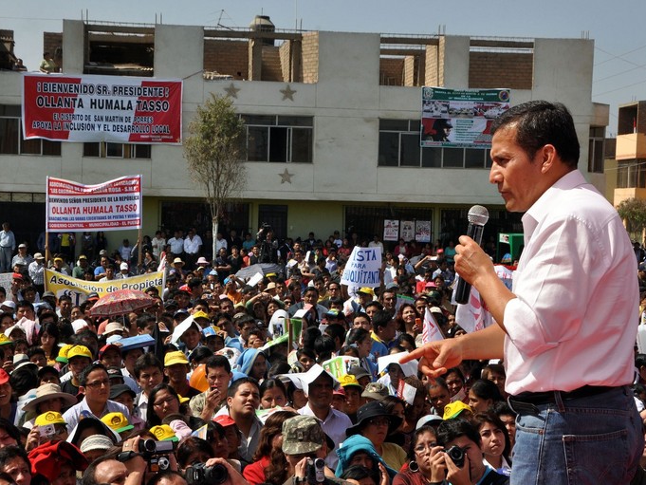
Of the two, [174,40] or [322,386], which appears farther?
[174,40]

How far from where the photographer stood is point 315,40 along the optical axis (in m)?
32.1

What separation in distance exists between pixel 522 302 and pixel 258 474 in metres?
3.80

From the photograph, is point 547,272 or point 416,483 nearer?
point 547,272

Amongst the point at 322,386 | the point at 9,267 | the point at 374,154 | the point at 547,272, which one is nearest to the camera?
the point at 547,272

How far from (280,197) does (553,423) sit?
96.2 ft

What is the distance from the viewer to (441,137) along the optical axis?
32.1 metres

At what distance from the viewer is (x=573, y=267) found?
2.72 metres

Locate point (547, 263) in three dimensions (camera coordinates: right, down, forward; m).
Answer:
(0.60, 0.06, 2.74)

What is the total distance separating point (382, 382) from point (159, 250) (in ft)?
63.5

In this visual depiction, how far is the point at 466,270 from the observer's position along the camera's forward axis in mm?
2980

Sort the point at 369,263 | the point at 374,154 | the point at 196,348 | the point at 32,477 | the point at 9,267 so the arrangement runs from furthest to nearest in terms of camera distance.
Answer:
1. the point at 374,154
2. the point at 9,267
3. the point at 369,263
4. the point at 196,348
5. the point at 32,477

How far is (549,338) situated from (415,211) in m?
30.5

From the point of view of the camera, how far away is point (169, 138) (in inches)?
1226

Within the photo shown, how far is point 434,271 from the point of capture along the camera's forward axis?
22589 millimetres

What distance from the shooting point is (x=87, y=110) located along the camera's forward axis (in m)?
30.5

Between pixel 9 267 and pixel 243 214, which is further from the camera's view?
pixel 243 214

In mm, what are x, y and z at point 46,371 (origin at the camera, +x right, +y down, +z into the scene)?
(-2394, 1115, 8818)

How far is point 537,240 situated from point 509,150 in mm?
324

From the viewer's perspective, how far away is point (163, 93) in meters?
31.0

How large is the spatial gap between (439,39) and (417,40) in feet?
2.67

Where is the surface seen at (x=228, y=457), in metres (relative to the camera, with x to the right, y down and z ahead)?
(-0.63, 1.41, 6.74)

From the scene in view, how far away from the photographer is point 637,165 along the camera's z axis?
1929 inches
